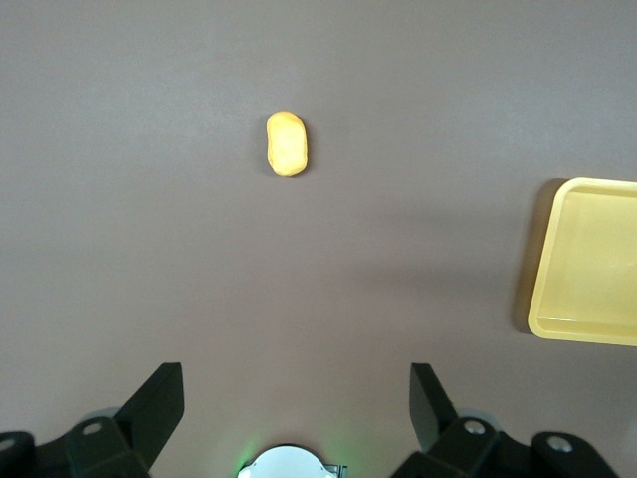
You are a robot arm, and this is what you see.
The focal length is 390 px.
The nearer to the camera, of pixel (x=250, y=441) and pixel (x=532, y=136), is pixel (x=532, y=136).
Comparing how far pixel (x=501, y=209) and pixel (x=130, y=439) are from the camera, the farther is pixel (x=501, y=209).
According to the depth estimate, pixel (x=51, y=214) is 24.6 inches from the camera.
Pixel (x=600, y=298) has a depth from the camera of 24.8 inches.
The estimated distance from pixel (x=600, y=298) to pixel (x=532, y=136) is 11.5 inches.
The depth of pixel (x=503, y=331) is 25.5 inches.
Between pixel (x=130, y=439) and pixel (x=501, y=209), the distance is 23.9 inches.
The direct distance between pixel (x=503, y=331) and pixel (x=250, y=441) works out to 19.3 inches.
